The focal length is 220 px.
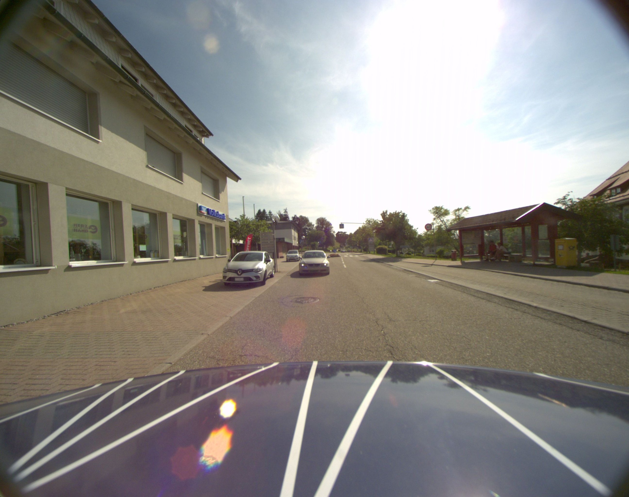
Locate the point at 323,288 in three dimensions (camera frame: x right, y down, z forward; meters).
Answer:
(0.31, 1.48, 8.79)

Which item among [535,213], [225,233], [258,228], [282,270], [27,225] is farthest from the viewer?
[258,228]

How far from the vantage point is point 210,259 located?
1268 cm

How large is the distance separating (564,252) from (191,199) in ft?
56.5

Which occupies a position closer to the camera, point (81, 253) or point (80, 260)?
point (80, 260)

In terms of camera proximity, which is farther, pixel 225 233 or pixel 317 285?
pixel 225 233

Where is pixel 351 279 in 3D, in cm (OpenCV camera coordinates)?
(174, 139, 1080)

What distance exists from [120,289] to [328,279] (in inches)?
309

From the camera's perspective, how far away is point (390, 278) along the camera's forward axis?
10850mm

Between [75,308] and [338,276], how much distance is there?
9766 millimetres

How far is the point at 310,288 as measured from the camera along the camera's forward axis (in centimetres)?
940

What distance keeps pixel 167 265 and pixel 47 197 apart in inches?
172

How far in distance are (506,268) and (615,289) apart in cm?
523

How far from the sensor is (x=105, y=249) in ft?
23.1

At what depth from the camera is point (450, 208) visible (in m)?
66.6

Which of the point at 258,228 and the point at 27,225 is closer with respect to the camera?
the point at 27,225

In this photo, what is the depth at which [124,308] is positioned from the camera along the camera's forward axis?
6270 mm

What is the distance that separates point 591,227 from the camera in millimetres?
22509

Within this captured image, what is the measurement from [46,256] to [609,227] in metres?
37.6

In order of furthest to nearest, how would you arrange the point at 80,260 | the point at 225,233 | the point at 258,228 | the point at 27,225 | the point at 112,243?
the point at 258,228 → the point at 225,233 → the point at 112,243 → the point at 80,260 → the point at 27,225

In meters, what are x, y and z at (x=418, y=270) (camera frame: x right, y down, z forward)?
(6.33, 1.19, 13.66)

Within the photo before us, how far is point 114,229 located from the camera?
7006 mm

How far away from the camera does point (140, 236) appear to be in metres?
8.69
